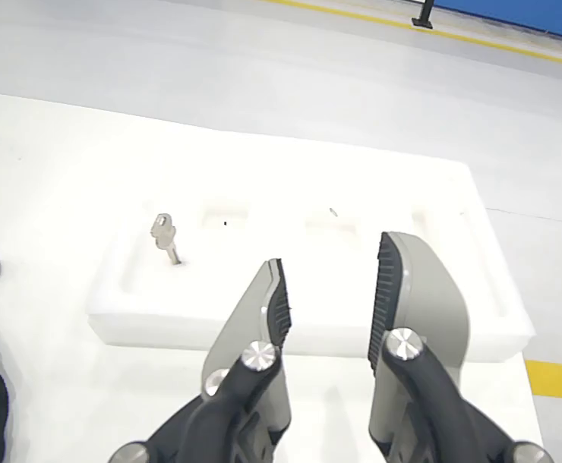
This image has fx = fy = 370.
Query: depth of pixel column 342, row 41
(A) 209.2 centimeters (B) 367.2 centimeters
Result: (A)
Query: How far back from the lens is pixel column 345, row 178?
(A) 32.3 centimeters (B) 53.3 centimeters (C) 19.5 centimeters
Result: (A)
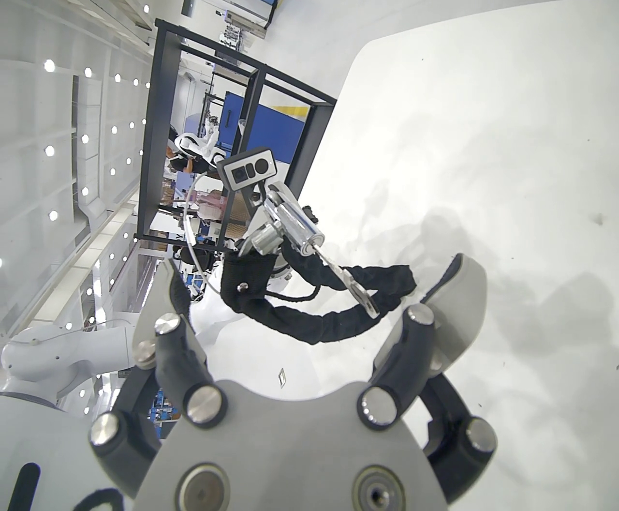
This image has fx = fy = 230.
Query: depth of pixel column 389, row 51
(A) 11.1 centimeters (B) 39.0 centimeters (C) 5.9 centimeters (D) 20.8 centimeters
Result: (B)
Query: How far back from the lens is pixel column 301, row 85?
(A) 42.2 centimeters (B) 172.0 centimeters (C) 85.2 centimeters (D) 347.5 centimeters
Result: (C)
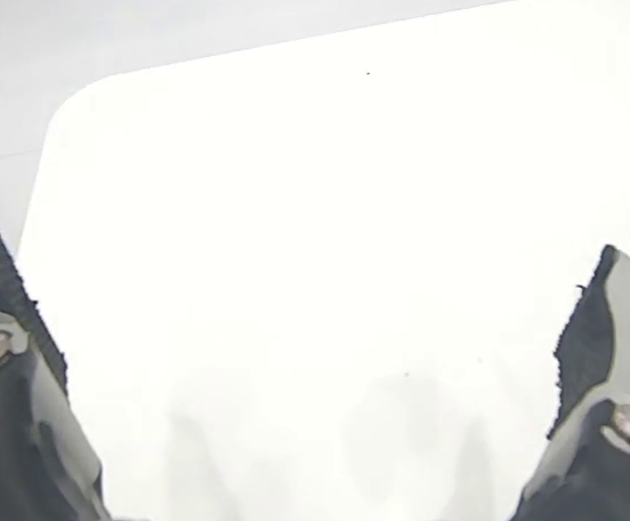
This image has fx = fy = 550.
Query: depth of pixel column 598, row 417
(A) 4.4 centimeters (B) 2.3 centimeters (C) 8.6 centimeters (D) 16.9 centimeters
Result: (C)
Query: How far back from the lens is pixel column 470, row 70?
(A) 143.8 centimeters (B) 18.1 centimeters (C) 36.1 centimeters (D) 72.0 centimeters
Result: (C)
